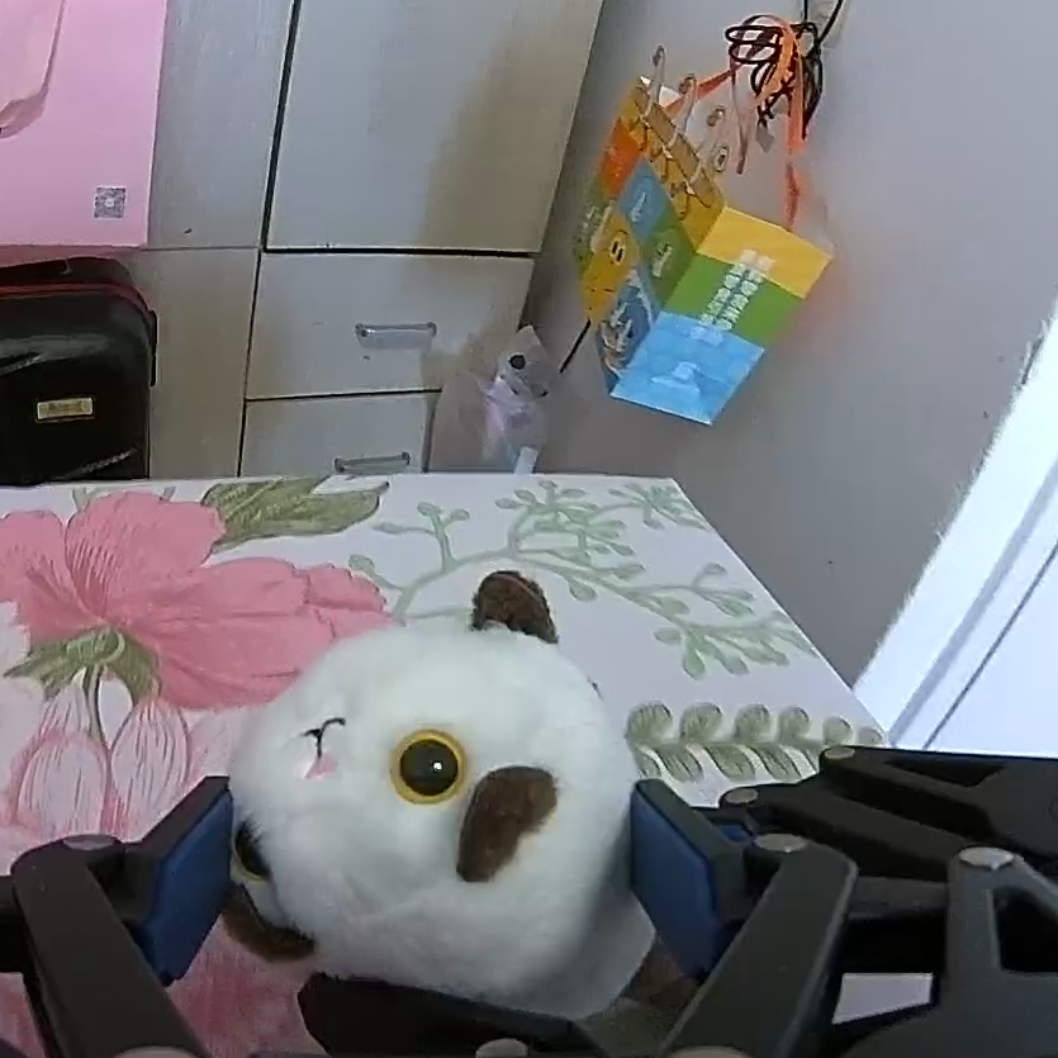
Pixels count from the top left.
Which side of the black suitcase seen at (18, 376) would you tap to send it away from the middle of the picture, right or left?
[A] left
[B] right
[B]
Where should a robot be, left or right of the black suitcase seen at (18, 376), to push it away from the side edge of the picture it's nearest?
[A] right
[B] left
[B]
